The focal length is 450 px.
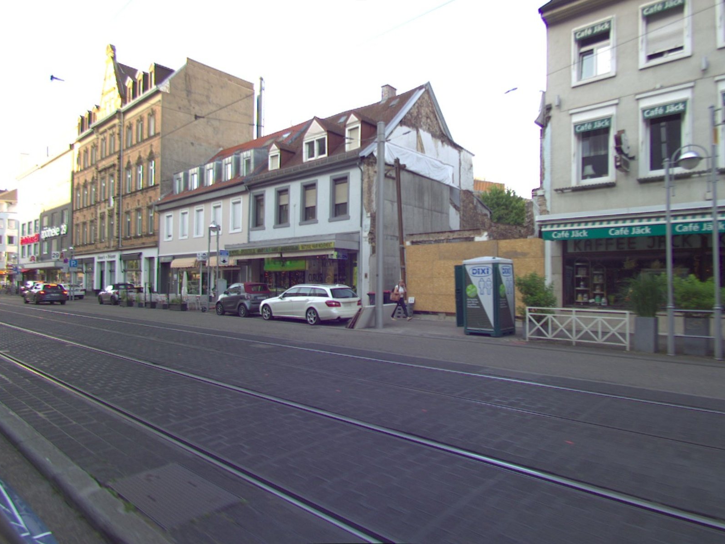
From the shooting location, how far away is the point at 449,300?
18008 mm

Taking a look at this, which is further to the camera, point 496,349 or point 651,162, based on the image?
point 651,162

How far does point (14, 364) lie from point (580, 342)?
12040 millimetres

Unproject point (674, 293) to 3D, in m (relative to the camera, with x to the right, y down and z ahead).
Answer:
(7.24, 0.48, 10.45)

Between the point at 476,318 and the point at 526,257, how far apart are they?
12.8 feet

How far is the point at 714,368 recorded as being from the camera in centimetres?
853

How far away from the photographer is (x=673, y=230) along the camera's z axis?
11716mm

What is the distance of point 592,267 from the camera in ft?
50.2

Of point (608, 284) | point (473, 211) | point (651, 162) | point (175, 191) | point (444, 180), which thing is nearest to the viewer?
point (651, 162)

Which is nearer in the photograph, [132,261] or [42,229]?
[132,261]

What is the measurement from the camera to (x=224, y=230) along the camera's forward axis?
2927 cm

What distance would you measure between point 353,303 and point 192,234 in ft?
63.9

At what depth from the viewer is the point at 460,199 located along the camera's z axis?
27.7 meters

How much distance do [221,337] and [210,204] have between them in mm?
20745

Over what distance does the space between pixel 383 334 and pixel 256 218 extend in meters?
15.5

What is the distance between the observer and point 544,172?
15.9 metres

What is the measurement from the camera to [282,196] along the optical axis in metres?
25.7

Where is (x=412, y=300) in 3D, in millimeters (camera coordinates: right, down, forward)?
(2110, 1184, 19221)

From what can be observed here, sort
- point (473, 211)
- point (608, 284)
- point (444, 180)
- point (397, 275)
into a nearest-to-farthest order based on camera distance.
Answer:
point (608, 284)
point (397, 275)
point (444, 180)
point (473, 211)

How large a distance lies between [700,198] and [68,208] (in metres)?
57.2

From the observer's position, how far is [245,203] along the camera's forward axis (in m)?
27.8

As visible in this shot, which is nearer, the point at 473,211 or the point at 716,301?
the point at 716,301

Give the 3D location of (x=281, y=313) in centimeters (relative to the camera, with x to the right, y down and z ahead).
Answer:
(-325, 163, 1817)
